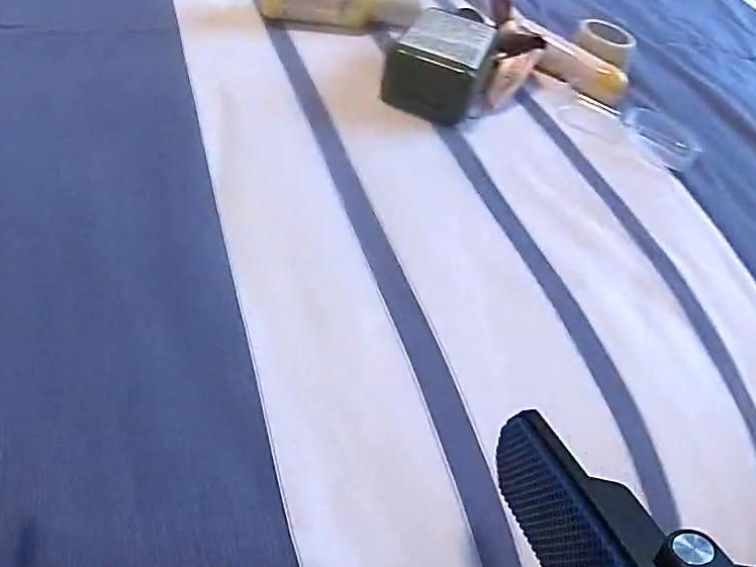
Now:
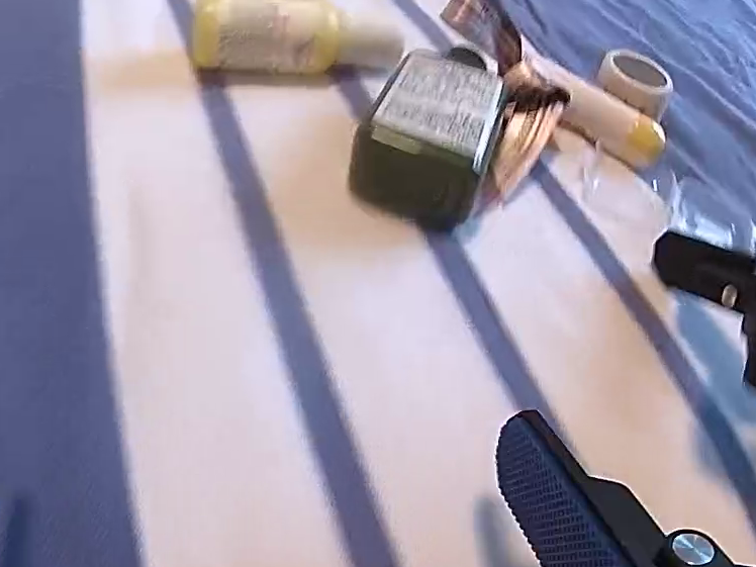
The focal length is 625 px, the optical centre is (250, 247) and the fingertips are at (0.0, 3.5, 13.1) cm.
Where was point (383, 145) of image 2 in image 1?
[405, 56]
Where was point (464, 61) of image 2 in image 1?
[466, 16]
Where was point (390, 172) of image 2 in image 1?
[410, 76]
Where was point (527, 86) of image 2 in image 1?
[513, 35]
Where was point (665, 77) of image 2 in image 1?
[630, 39]
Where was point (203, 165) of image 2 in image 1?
[275, 78]
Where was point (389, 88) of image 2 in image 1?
[409, 29]
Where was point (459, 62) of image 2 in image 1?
[462, 16]
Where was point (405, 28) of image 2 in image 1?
out of view
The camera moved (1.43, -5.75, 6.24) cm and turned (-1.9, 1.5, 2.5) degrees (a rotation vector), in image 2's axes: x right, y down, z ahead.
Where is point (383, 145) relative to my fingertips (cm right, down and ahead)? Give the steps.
Match in image 1: (405, 56)
Lens distortion: too large to triangulate
Depth by eye ≈ 17.8 cm
Right of the camera = (x - centre x) · depth / focal length = (383 - 250) · 17.8 / 625 = 3.8 cm
Down from the camera = (y - centre y) · depth / focal length = (145 - 247) · 17.8 / 625 = -2.9 cm
From the fingertips = (right, down, depth) - fingertips = (3.8, -2.9, 17.8) - (0.0, 3.5, 13.1) = (3.8, -6.4, 4.7) cm
Between the fingers? no
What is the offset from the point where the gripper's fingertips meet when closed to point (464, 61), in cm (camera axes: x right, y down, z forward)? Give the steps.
Match in image 1: (466, 16)
Lens distortion: too large to triangulate
Depth by eye ≈ 22.1 cm
Right of the camera ≈ 8.2 cm
Down from the camera ≈ -7.1 cm
From the fingertips = (right, down, depth) - fingertips = (8.2, -7.1, 22.1) - (0.0, 3.5, 13.1) = (8.2, -10.6, 9.0) cm
Between the fingers? no
